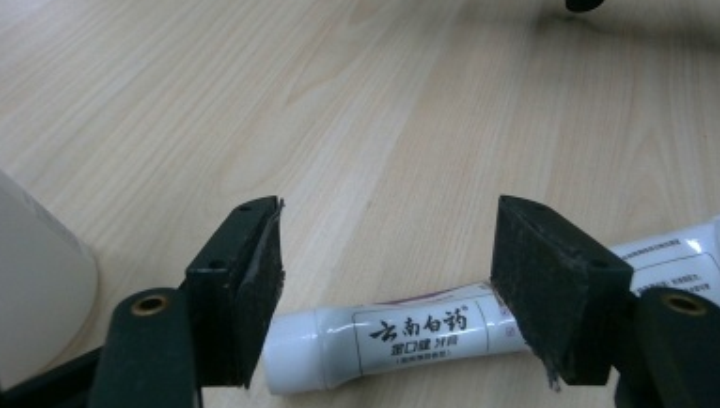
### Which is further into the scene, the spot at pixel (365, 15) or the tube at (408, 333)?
the spot at pixel (365, 15)

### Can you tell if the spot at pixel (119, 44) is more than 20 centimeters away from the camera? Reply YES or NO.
YES

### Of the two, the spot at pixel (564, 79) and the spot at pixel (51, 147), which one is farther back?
the spot at pixel (564, 79)

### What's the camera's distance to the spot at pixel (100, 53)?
around 26.3 centimeters

